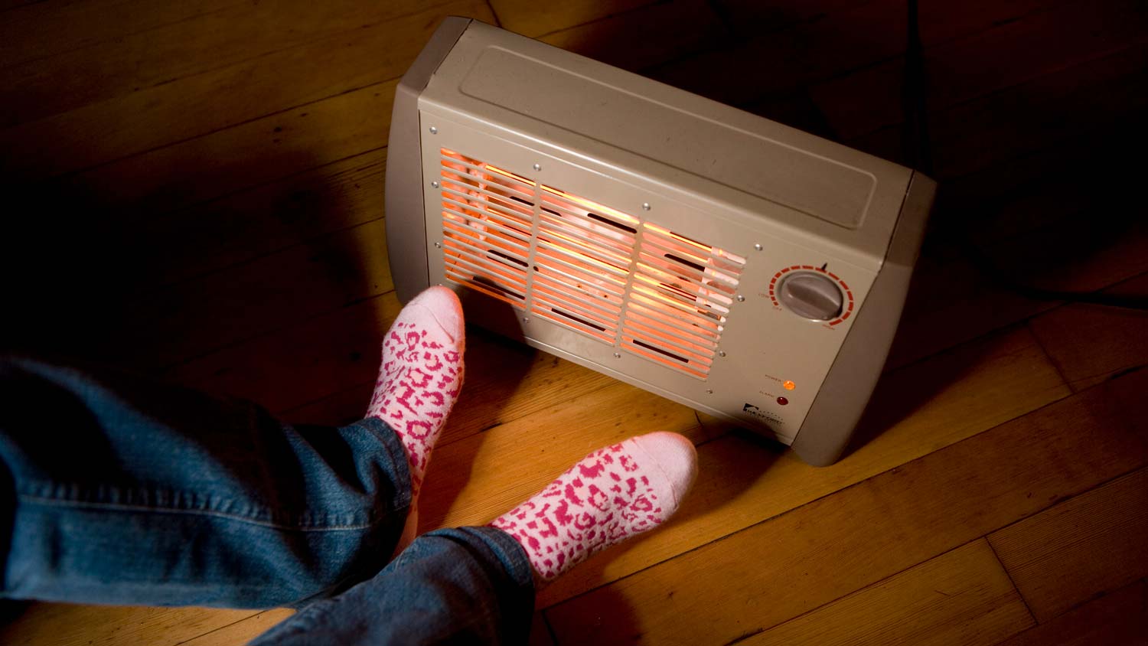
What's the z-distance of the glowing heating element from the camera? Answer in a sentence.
The glowing heating element appears at a camera distance of 40.2 inches.
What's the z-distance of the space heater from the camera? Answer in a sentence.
The space heater appears at a camera distance of 38.2 inches.
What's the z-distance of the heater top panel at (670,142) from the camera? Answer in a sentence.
The heater top panel at (670,142) appears at a camera distance of 37.7 inches.
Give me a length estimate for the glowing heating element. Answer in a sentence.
Based on the photo, the length of the glowing heating element is estimated at 10.4 inches.
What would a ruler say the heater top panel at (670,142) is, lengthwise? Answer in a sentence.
Taking its longest dimension, the heater top panel at (670,142) measures about 15.0 inches.
